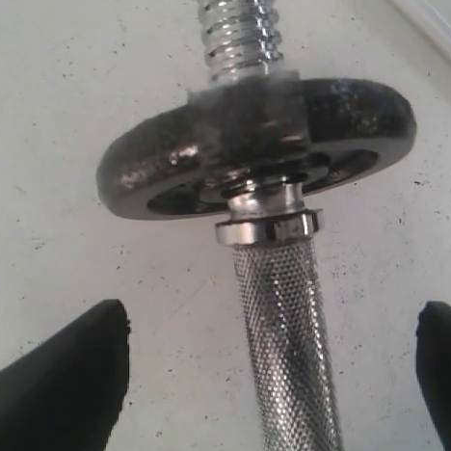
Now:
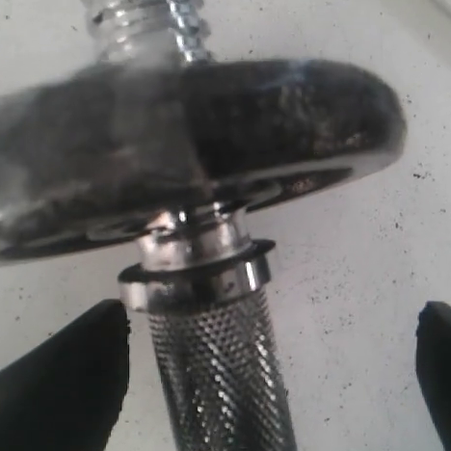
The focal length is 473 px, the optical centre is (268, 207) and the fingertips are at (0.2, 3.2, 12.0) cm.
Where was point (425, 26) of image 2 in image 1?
[426, 66]
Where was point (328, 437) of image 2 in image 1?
[342, 386]
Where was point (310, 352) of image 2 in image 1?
[330, 316]
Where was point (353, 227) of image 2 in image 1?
[366, 219]
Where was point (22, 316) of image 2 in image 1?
[121, 266]
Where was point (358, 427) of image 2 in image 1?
[366, 381]
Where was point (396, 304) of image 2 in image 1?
[398, 285]
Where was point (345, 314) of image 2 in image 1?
[358, 289]
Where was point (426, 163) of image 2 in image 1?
[425, 173]
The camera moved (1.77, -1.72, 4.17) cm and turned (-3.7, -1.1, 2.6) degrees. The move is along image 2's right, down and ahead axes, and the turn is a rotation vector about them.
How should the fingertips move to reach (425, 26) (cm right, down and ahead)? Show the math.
Same point in image 1: (426, 66)
Lens distortion: small
Corrected for the turn = (426, 66) rotated by (3.7, 1.1, -2.6) degrees = (432, 23)
Parallax in x = 432 - 425 = 7 px, too small to triangulate
Estimated depth: about 18.1 cm
Right of the camera = (x - centre x) * depth / focal length = (425 - 268) * 18.1 / 473 = 6.0 cm
Down from the camera = (y - centre y) * depth / focal length = (26 - 207) * 18.1 / 473 = -6.9 cm
From the fingertips = (right, down, depth) - fingertips = (6.0, -6.9, 18.1) - (0.2, 3.2, 12.0) = (5.8, -10.1, 6.1) cm
Between the fingers? no
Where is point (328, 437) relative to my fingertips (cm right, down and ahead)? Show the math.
Same point in image 1: (342, 386)
Lens distortion: small
Corrected for the turn = (342, 386) rotated by (3.7, 1.1, -2.6) degrees = (357, 349)
Parallax in y = 349 - 437 = -88 px
Pixels from centre = 349 - 207 = 142 px
Depth = (focal length * move down - pixels from centre * move ahead) / parallax = (473 * (-1.72) - 142 * 4.17) / (-88) = (-813.56 - 592.14) / (-88) = -1405.7 / (-88) = 16.0 cm
Right of the camera = (x - centre x) * depth / focal length = (328 - 268) * 16.0 / 473 = 2.0 cm
Down from the camera = (y - centre y) * depth / focal length = (437 - 207) * 16.0 / 473 = 7.8 cm
From the fingertips = (right, down, depth) - fingertips = (2.0, 7.8, 16.0) - (0.2, 3.2, 12.0) = (1.8, 4.6, 4.0) cm
Between the fingers? no
